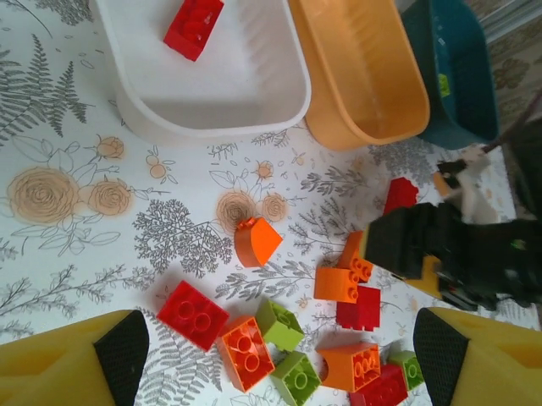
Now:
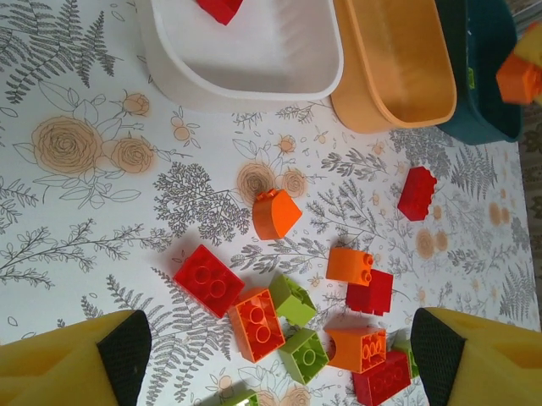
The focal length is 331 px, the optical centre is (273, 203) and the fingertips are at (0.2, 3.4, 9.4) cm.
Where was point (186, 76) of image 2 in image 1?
[155, 122]
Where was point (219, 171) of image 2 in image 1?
[198, 204]
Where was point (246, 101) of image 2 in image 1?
[216, 137]
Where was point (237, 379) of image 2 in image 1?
out of view
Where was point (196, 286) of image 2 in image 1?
[181, 322]
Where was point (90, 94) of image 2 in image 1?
[63, 143]
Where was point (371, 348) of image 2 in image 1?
[364, 364]
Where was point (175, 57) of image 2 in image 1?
[141, 105]
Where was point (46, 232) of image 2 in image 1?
[27, 283]
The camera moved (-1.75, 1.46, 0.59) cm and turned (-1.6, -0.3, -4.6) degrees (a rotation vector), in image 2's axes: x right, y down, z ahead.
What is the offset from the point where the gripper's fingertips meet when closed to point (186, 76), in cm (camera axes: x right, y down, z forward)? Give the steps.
Same point in image 1: (155, 122)
Lens distortion: small
Corrected for the turn = (155, 122) rotated by (1.6, 0.3, 4.6) degrees = (163, 103)
Shift in y = 103 − 76 = 27 px
Pixels from centre = 103 − 203 = -100 px
Depth = (focal length × move down − pixels from centre × move ahead) ÷ shift = (331 × 1.46 − (-100) × 0.59) ÷ 27 = (483.26 − (-59)) ÷ 27 = 542.26 ÷ 27 = 20.1 cm
Right of the camera = (x − centre x) × depth ÷ focal length = (186 − 273) × 20.1 ÷ 331 = -5.3 cm
Down from the camera = (y − centre y) × depth ÷ focal length = (76 − 203) × 20.1 ÷ 331 = -7.7 cm
From the fingertips = (right, down, depth) − fingertips = (-5.3, -7.7, 20.1) − (0.2, 3.4, 9.4) = (-5.5, -11.1, 10.7) cm
Between the fingers? no
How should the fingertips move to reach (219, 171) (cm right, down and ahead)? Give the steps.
Same point in image 1: (198, 204)
Lens distortion: small
Corrected for the turn = (198, 204) rotated by (1.6, 0.3, 4.6) degrees = (200, 189)
Shift in x = 200 − 219 = -19 px
Pixels from centre = 200 − 273 = -73 px
Depth = (focal length × move right − pixels from centre × move ahead) ÷ shift = (331 × (-1.75) − (-73) × 0.59) ÷ (-19) = (-579.25 − (-43.07)) ÷ (-19) = -536.18 ÷ (-19) = 28.2 cm
Right of the camera = (x − centre x) × depth ÷ focal length = (219 − 273) × 28.2 ÷ 331 = -4.6 cm
Down from the camera = (y − centre y) × depth ÷ focal length = (171 − 203) × 28.2 ÷ 331 = -2.7 cm
From the fingertips = (right, down, depth) − fingertips = (-4.6, -2.7, 28.2) − (0.2, 3.4, 9.4) = (-4.8, -6.1, 18.8) cm
Between the fingers? no
